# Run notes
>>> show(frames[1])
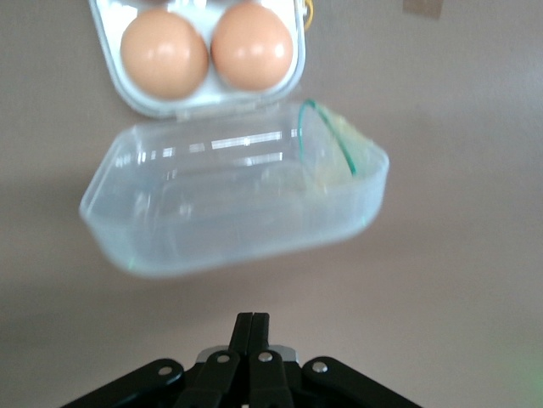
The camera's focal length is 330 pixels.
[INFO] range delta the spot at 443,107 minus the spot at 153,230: 60 millimeters.
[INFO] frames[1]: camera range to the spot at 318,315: 278 millimeters.
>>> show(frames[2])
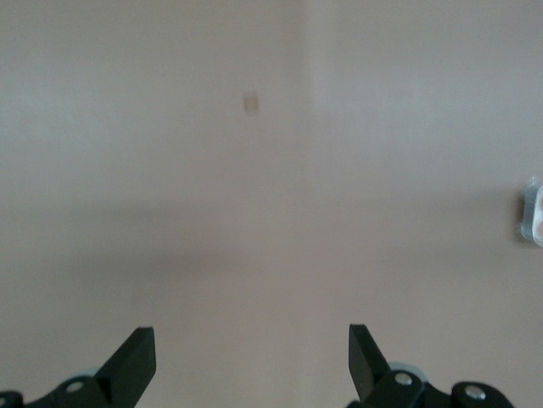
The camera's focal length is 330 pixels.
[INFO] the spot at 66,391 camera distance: 101 millimeters.
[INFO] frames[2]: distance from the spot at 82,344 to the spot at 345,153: 581 millimeters.
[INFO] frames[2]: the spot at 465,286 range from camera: 594 millimeters.
